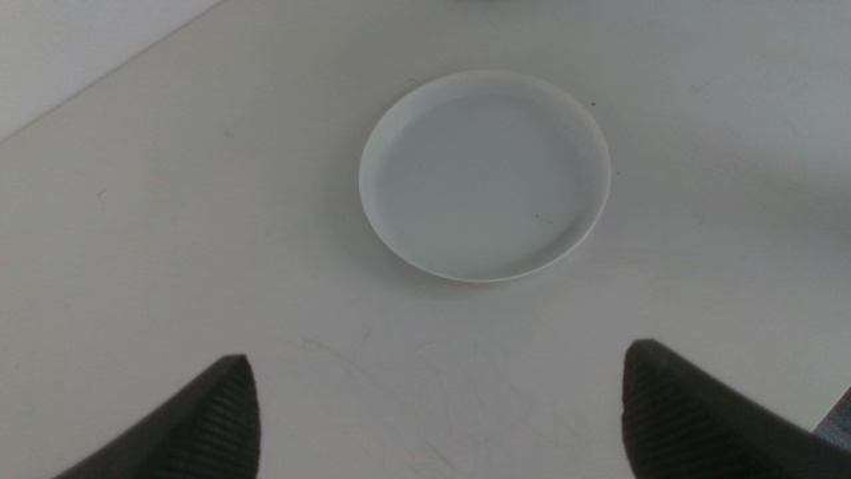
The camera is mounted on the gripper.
The white bowl at pixel (486, 173) has a depth from the camera of 19 in.
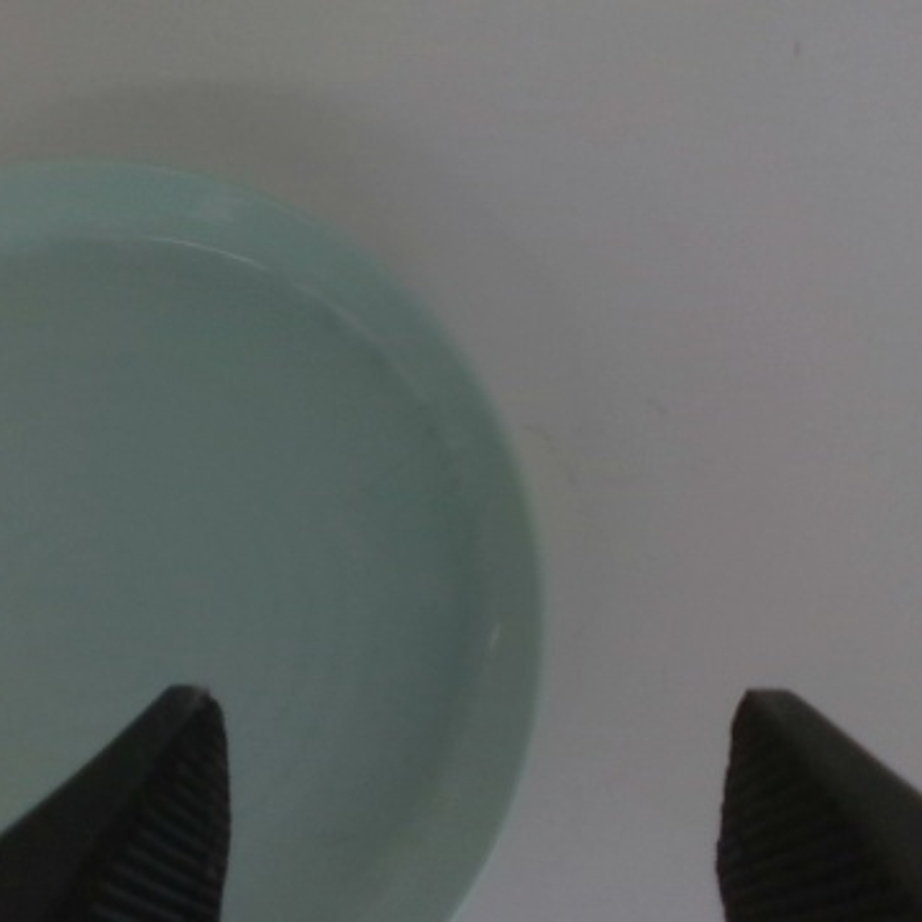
The green bowl at pixel (72, 536) has a depth from the camera of 10 in.
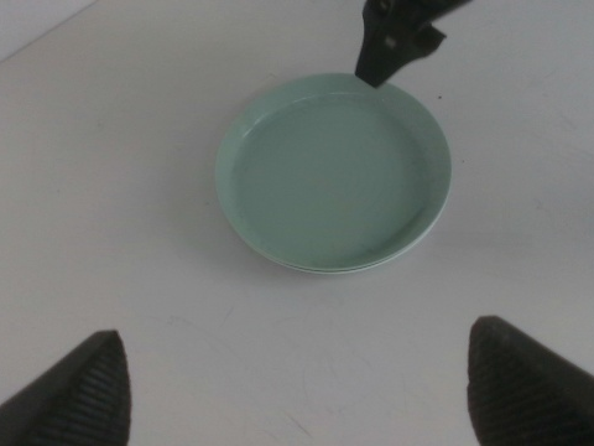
The green bowl at pixel (333, 174) has a depth from the camera of 19 in.
